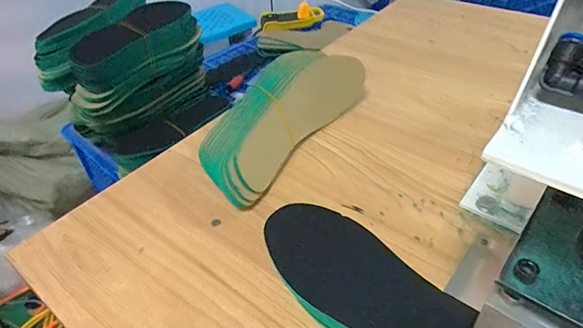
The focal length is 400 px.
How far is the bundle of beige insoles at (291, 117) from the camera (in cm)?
49.7
